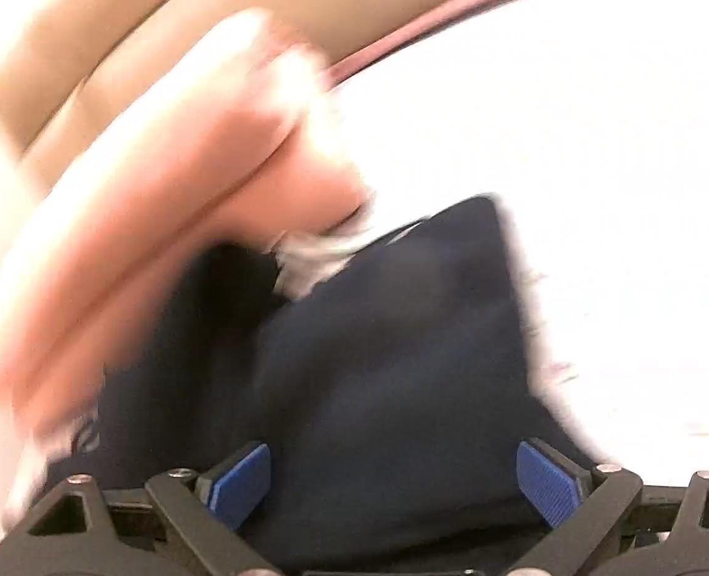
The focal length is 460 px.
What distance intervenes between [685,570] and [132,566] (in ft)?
0.263

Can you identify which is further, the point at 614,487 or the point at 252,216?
the point at 252,216

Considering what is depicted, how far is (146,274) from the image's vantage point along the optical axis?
402 millimetres

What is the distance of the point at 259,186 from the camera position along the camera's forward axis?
0.378 m

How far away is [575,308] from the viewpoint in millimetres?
231

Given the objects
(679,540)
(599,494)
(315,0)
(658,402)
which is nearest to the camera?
(679,540)

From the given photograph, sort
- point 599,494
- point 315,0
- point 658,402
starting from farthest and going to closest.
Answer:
point 315,0
point 658,402
point 599,494

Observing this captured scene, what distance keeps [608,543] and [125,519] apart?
9.3 cm

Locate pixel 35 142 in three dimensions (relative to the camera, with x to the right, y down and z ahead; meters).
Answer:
(-0.765, -0.363, 0.876)

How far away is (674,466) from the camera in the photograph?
14.5 cm

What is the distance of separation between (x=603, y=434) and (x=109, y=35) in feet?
3.557

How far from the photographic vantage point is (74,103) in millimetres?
844

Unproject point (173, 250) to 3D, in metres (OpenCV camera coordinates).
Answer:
(-0.162, -0.036, 0.393)

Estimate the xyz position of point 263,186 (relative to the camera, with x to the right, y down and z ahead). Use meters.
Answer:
(-0.076, -0.085, 0.378)

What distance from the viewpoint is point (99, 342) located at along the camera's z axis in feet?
1.407

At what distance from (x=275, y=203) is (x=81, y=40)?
0.826m

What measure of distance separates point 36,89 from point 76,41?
0.495 feet

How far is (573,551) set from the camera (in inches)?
2.20

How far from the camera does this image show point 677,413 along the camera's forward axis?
0.160m

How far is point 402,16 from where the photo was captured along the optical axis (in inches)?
30.52

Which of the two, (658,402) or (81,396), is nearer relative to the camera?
(658,402)

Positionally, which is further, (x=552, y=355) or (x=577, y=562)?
(x=552, y=355)

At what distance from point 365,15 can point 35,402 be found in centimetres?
83.5
